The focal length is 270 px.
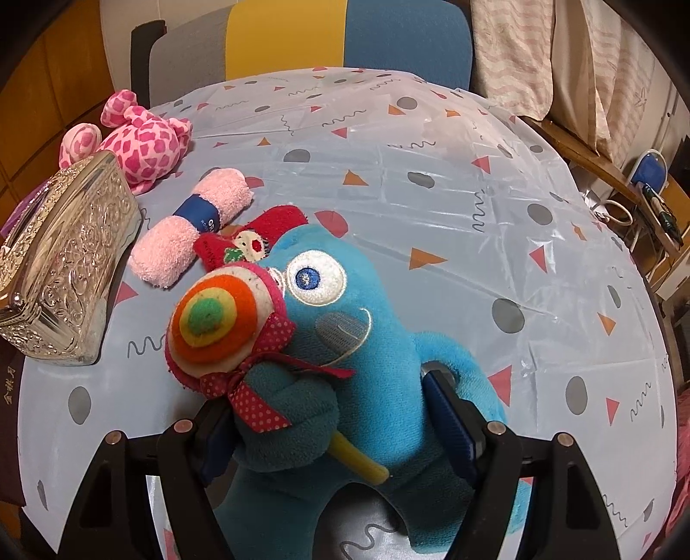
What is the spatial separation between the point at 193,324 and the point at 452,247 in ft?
0.636

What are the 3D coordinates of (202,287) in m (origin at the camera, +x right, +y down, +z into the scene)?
(-0.057, -0.006, 0.101)

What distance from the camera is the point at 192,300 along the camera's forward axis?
0.098 m

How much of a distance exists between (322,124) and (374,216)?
0.209 m

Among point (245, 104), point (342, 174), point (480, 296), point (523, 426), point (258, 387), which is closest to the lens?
point (258, 387)

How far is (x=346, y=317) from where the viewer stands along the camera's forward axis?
0.098 metres

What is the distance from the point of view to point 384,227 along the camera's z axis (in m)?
0.211

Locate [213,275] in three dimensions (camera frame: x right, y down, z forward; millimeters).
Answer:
(-54, -11, 105)

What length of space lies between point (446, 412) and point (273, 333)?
6.9 centimetres

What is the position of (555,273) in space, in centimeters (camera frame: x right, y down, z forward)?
(20.7, -2.6, 19.1)

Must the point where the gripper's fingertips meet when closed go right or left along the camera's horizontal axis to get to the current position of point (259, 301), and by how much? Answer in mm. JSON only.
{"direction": "left", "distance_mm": 31}

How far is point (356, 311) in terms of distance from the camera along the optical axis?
0.326 ft

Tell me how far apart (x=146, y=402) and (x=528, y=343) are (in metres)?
0.269

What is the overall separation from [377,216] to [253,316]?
159mm

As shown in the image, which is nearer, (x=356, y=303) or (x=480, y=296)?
(x=356, y=303)

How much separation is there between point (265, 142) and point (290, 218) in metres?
0.196

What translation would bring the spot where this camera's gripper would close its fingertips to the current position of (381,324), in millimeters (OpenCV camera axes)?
(15, -27, -29)

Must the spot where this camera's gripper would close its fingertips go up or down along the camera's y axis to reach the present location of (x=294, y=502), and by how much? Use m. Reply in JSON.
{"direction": "down", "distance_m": 0.043}

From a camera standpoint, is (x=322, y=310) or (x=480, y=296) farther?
(x=480, y=296)

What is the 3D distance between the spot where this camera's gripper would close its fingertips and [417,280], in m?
0.094

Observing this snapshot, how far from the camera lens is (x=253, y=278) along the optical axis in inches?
3.97

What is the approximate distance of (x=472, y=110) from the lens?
0.327m

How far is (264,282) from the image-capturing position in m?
0.101

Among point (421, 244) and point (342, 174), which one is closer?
point (421, 244)

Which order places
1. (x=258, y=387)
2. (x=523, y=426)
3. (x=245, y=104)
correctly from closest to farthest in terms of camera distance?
(x=258, y=387), (x=523, y=426), (x=245, y=104)

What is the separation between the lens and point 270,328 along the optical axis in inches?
3.74

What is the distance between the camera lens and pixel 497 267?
19.3cm
